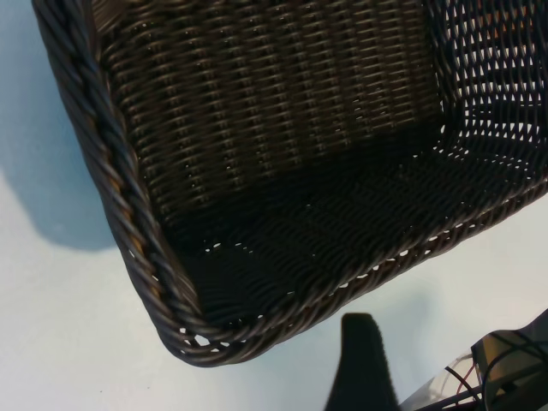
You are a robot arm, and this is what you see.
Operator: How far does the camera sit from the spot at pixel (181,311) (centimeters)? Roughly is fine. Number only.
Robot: 18
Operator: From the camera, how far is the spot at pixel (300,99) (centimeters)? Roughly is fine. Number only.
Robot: 28
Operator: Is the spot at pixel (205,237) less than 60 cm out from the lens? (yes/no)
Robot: Yes
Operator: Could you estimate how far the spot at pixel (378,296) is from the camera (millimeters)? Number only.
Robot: 340
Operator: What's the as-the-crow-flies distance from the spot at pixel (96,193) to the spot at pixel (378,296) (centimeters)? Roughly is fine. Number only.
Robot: 22
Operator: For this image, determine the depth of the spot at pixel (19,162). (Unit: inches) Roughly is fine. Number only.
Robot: 9
